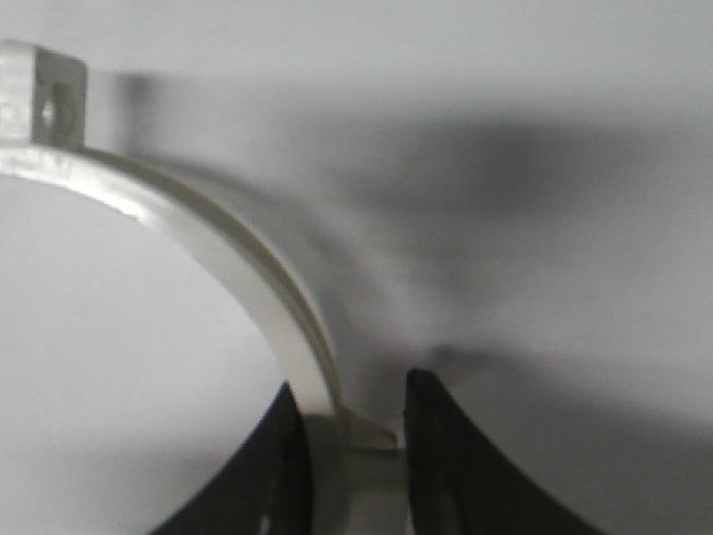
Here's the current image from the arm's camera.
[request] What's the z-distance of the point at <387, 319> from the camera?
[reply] 13.6cm
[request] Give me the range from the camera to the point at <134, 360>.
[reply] 13.9cm
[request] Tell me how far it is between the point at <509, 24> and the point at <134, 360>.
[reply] 11.0cm
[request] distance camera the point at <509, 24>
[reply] 12.8cm
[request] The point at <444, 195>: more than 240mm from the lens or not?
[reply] nope
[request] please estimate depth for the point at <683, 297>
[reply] 13.5cm
